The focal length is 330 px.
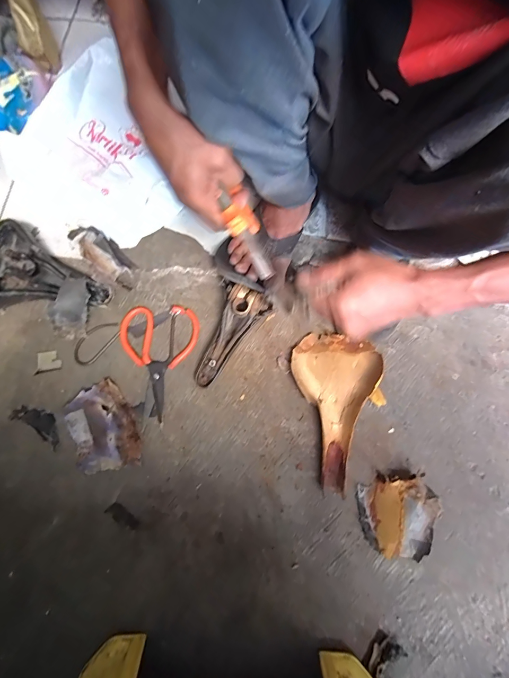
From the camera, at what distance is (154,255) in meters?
0.59

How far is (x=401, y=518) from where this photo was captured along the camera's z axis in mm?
475

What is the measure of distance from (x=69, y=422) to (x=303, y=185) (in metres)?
0.49

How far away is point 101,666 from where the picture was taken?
1.313 ft

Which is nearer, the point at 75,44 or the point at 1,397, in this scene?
the point at 1,397

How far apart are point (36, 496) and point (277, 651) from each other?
1.293 ft

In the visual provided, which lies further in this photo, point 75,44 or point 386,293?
point 75,44

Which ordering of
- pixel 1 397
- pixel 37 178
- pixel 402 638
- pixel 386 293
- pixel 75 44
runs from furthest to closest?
pixel 75 44, pixel 37 178, pixel 1 397, pixel 402 638, pixel 386 293

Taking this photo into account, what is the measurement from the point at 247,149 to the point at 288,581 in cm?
55.0

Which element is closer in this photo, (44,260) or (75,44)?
(44,260)

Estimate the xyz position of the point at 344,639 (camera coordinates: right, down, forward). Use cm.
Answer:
(12.1, 40.3, 44.4)

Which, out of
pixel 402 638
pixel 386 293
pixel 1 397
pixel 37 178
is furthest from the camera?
pixel 37 178

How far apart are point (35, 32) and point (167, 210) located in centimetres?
43.8

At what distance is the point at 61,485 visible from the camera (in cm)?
48.2

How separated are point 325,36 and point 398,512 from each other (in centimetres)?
55.4

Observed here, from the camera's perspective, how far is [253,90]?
0.27 m

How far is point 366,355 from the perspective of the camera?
20.80 inches

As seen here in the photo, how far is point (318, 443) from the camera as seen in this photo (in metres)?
0.51

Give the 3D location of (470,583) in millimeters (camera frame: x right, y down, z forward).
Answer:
(303, 344, 465)

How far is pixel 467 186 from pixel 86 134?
25.00 inches

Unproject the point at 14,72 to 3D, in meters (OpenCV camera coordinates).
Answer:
(-0.418, -0.464, 0.577)

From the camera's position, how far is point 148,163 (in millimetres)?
582

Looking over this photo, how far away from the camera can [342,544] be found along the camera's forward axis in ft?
1.56
